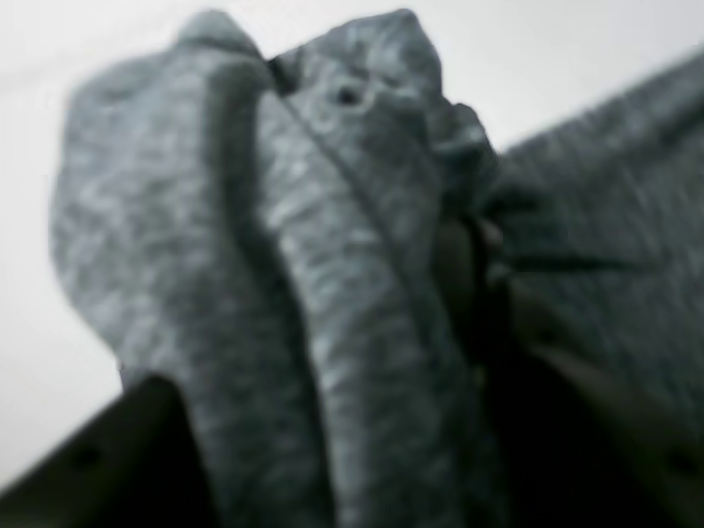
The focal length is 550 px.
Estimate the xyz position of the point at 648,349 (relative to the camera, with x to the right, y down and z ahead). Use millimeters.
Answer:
(80, 23, 143)

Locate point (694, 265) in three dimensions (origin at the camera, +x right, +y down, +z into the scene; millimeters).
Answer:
(92, 0, 143)

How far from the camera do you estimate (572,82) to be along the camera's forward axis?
0.182 metres

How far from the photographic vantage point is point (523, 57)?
0.195 meters

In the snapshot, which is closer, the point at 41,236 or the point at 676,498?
the point at 676,498

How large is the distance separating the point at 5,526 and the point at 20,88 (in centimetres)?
42.1

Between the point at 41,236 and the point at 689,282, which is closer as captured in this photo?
the point at 689,282

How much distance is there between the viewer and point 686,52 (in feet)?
0.541

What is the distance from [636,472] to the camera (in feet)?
0.200

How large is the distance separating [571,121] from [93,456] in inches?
6.34

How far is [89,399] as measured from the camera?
268 millimetres

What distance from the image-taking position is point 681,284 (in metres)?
0.144

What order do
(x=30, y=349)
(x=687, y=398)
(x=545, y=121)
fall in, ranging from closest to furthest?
(x=687, y=398)
(x=545, y=121)
(x=30, y=349)

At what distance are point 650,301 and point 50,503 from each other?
0.144 metres

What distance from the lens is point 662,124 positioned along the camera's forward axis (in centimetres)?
15.7

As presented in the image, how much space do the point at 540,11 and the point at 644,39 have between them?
0.129ft

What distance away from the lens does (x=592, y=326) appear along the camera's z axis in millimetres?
153
